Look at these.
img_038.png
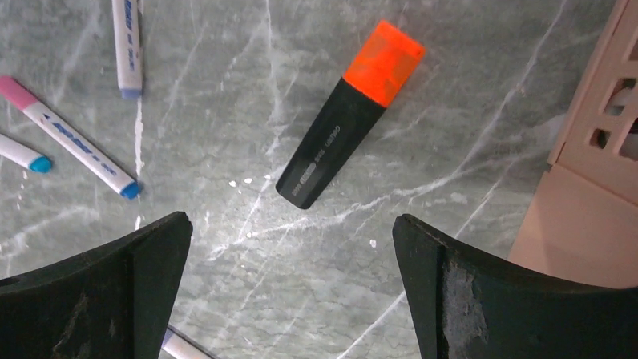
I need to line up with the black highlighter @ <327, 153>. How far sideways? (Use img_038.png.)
Right 0.7 in
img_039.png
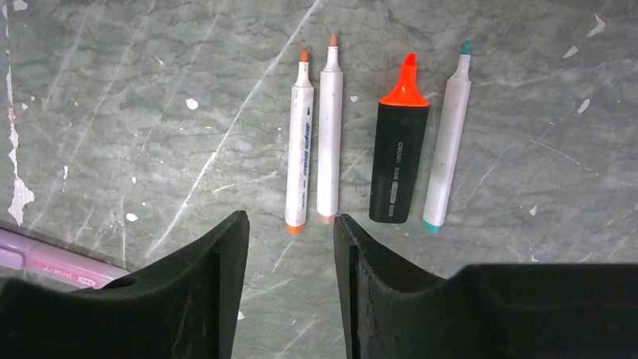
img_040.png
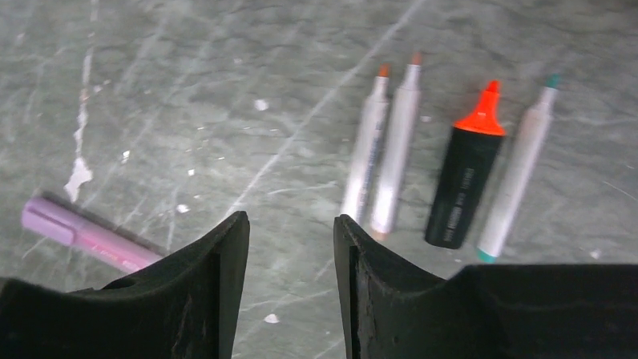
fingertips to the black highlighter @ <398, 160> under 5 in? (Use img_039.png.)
Yes
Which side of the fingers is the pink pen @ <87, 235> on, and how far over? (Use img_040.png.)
Left 6.0 in
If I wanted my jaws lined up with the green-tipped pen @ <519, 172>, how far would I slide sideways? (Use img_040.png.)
Right 4.9 in
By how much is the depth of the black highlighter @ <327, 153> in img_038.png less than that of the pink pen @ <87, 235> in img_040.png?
2.7 in
